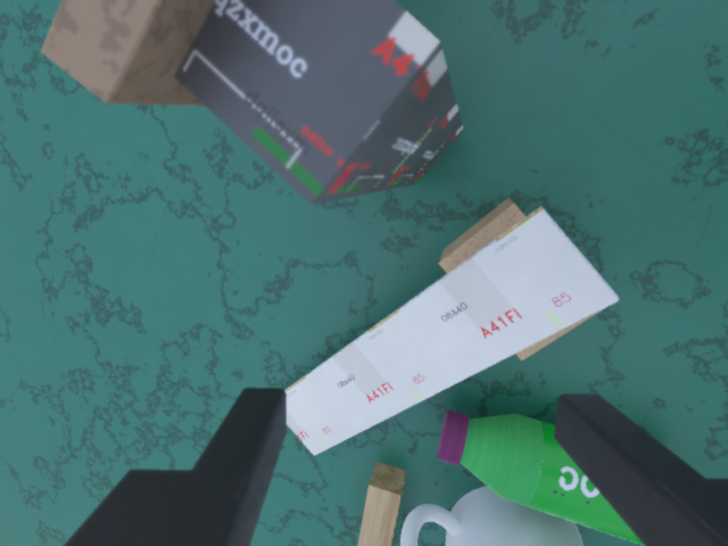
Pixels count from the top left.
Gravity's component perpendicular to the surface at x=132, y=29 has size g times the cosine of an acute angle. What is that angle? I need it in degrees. around 12°
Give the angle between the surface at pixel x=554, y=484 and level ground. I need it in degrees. around 17°
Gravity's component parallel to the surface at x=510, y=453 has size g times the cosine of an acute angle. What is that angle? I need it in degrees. around 47°
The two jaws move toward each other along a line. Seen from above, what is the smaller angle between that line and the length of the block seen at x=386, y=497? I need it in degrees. around 83°
